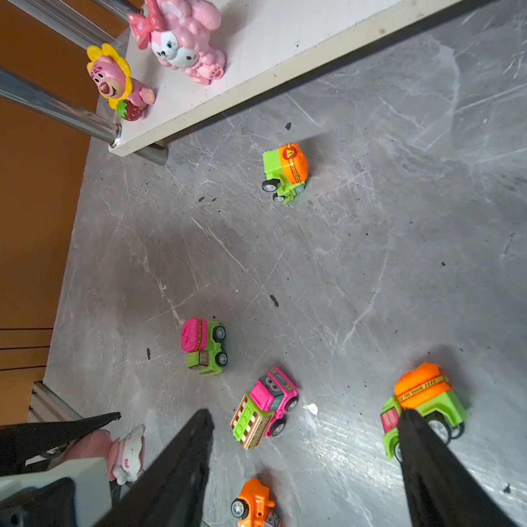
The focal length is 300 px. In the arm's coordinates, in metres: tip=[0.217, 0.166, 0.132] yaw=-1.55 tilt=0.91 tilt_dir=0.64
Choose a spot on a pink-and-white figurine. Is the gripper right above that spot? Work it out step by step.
Pink-and-white figurine: pixel (178, 24)
Going straight down, the gripper lands at: (402, 381)
Error right in the image ≈ -0.112 m
Error up in the image ≈ 0.229 m
Image right, in the arm's axes = (cos(yaw), sin(yaw)) = (cos(-1.55), sin(-1.55)) = (0.021, -1.000)
Image up, in the arm's axes = (-sin(yaw), cos(yaw)) = (1.000, 0.021)
Move = error right · image right + error up · image up = -0.112 · (0.021, -1.000) + 0.229 · (1.000, 0.021) = (0.227, 0.117) m
Target = tip + move = (0.217, 0.166) + (0.227, 0.117) = (0.444, 0.283) m
Length of the move = √(0.227² + 0.117²) = 0.255 m
Lined up (within 0.02 m)? 0.255 ≥ 0.02, so no
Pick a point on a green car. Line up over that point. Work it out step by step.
Green car: pixel (202, 337)
Going straight down, the gripper lands at: (402, 381)
Error right in the image ≈ -0.188 m
Error up in the image ≈ 0.021 m
Image right, in the arm's axes = (cos(yaw), sin(yaw)) = (cos(-1.55), sin(-1.55)) = (0.021, -1.000)
Image up, in the arm's axes = (-sin(yaw), cos(yaw)) = (1.000, 0.021)
Move = error right · image right + error up · image up = -0.188 · (0.021, -1.000) + 0.021 · (1.000, 0.021) = (0.017, 0.188) m
Target = tip + move = (0.217, 0.166) + (0.017, 0.188) = (0.234, 0.354) m
Length of the move = √(0.017² + 0.188²) = 0.189 m
Lined up to begin with (within 0.02 m)? 0.189 ≥ 0.02, so no
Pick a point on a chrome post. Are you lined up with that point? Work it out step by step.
Chrome post: pixel (44, 101)
Going straight down, the gripper lands at: (402, 381)
Error right in the image ≈ -0.329 m
Error up in the image ≈ 0.255 m
Image right, in the arm's axes = (cos(yaw), sin(yaw)) = (cos(-1.55), sin(-1.55)) = (0.021, -1.000)
Image up, in the arm's axes = (-sin(yaw), cos(yaw)) = (1.000, 0.021)
Move = error right · image right + error up · image up = -0.329 · (0.021, -1.000) + 0.255 · (1.000, 0.021) = (0.248, 0.334) m
Target = tip + move = (0.217, 0.166) + (0.248, 0.334) = (0.465, 0.500) m
Length of the move = √(0.248² + 0.334²) = 0.416 m
Lined up (within 0.02 m)? 0.416 ≥ 0.02, so no
